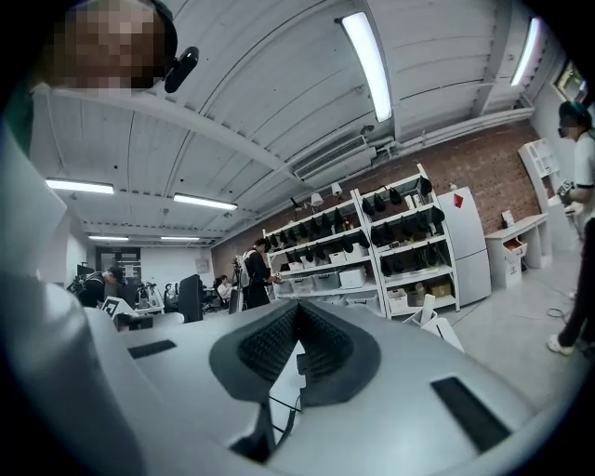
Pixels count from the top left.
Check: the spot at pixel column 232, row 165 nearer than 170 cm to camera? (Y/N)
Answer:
N.
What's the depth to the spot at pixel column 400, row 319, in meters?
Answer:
1.642
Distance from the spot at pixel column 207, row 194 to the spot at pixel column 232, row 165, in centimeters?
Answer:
118.9
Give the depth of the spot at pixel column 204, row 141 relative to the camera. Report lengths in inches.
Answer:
61.6
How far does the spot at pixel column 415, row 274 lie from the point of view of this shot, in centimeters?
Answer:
158.5
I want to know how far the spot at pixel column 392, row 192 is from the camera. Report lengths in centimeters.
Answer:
169.0
